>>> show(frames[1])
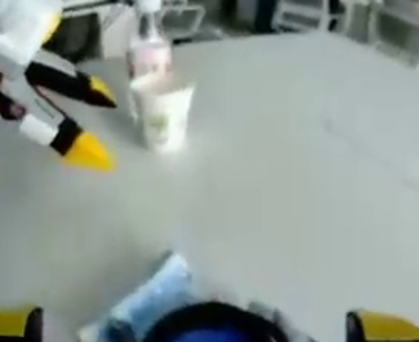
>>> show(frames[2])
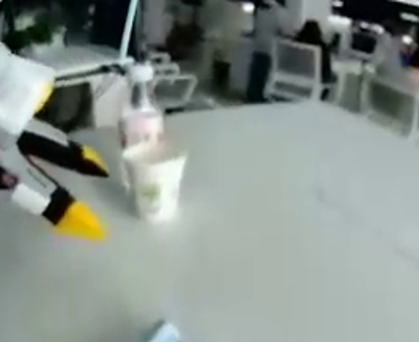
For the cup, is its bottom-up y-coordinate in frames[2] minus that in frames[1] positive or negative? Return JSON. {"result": "negative"}
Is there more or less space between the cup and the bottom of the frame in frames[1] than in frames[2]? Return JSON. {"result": "more"}
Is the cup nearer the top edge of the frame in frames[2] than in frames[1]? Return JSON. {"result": "no"}
